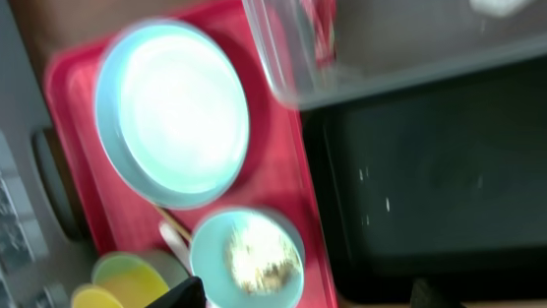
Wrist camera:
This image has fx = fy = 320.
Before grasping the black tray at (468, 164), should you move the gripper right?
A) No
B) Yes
B) Yes

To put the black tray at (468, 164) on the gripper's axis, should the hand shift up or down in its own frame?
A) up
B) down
B) down

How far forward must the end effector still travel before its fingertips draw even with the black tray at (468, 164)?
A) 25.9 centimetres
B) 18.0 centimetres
B) 18.0 centimetres

